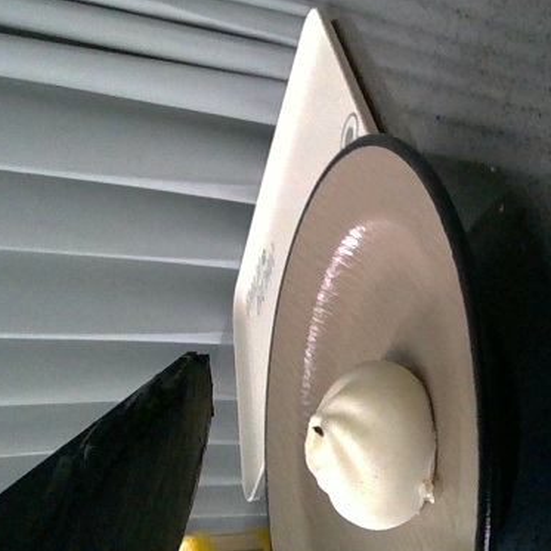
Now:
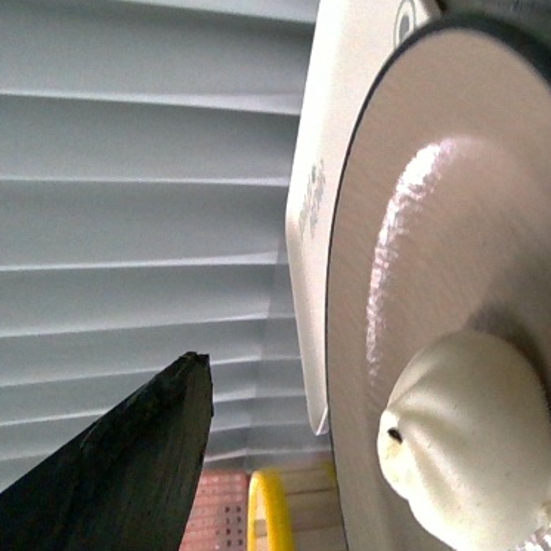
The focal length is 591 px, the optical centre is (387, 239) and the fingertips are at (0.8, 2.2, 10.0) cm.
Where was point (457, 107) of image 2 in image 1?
[376, 198]
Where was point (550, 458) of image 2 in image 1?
[430, 447]
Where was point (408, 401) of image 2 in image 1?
[329, 406]
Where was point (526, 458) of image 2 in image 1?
[412, 443]
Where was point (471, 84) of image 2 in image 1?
[386, 184]
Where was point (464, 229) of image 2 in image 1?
[381, 290]
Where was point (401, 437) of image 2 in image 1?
[322, 432]
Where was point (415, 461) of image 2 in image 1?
[332, 449]
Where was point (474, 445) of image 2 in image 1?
[375, 432]
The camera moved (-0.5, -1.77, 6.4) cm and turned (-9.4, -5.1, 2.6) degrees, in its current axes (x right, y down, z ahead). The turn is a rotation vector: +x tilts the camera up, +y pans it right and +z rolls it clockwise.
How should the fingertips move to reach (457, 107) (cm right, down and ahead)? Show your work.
Same point in image 1: (376, 198)
Lens distortion: small
Without the rotation = (376, 198) rotated by (9.4, 5.1, -2.6) degrees = (425, 98)
Shift in x = 425 - 457 = -32 px
Pixels from centre = 425 - 387 = 38 px
Depth = (focal length * move right - pixels from centre * move ahead) / shift = (591 * (-0.5) - 38 * 6.4) / (-32) = (-295.5 - 243.2) / (-32) = -538.7 / (-32) = 16.8 cm
Right of the camera = (x - centre x) * depth / focal length = (457 - 387) * 16.8 / 591 = 2.0 cm
Down from the camera = (y - centre y) * depth / focal length = (107 - 239) * 16.8 / 591 = -3.8 cm
From the fingertips = (right, down, depth) - fingertips = (2.0, -3.8, 16.8) - (0.8, 2.2, 10.0) = (1.2, -6.0, 6.8) cm
Would the fingertips close on that exact spot? no
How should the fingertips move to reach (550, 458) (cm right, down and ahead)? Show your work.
Same point in image 1: (430, 447)
Lens distortion: small
Without the rotation = (430, 447) rotated by (9.4, 5.1, -2.6) degrees = (487, 341)
Shift in y = 341 - 458 = -117 px
Pixels from centre = 341 - 239 = 102 px
Depth = (focal length * move down - pixels from centre * move ahead) / shift = (591 * (-1.77) - 102 * 6.4) / (-117) = (-1046.07 - 652.8) / (-117) = -1698.87 / (-117) = 14.5 cm
Right of the camera = (x - centre x) * depth / focal length = (550 - 387) * 14.5 / 591 = 4.0 cm
Down from the camera = (y - centre y) * depth / focal length = (458 - 239) * 14.5 / 591 = 5.4 cm
From the fingertips = (right, down, depth) - fingertips = (4.0, 5.4, 14.5) - (0.8, 2.2, 10.0) = (3.2, 3.2, 4.5) cm
Would the fingertips close on that exact spot? no
